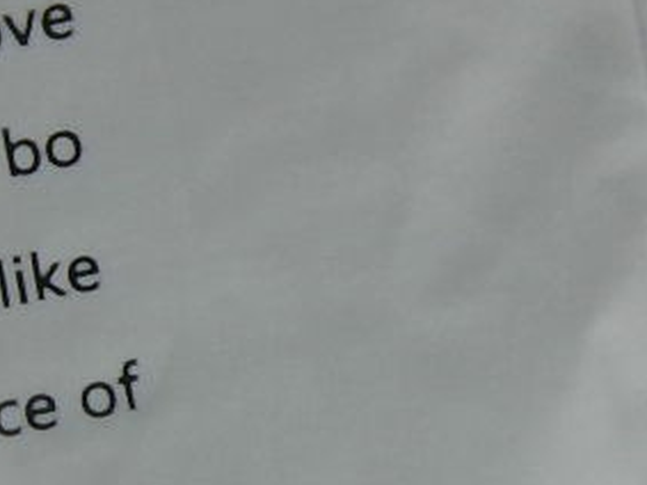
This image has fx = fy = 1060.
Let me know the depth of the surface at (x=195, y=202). I'd estimate 193 mm.
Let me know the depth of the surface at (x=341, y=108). I'd estimate 190 mm.
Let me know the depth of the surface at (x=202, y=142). I'd estimate 194 mm.
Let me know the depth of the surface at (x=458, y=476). I'd estimate 181 mm.
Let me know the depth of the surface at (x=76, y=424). I'd estimate 193 mm.
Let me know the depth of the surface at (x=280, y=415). I'd estimate 187 mm.
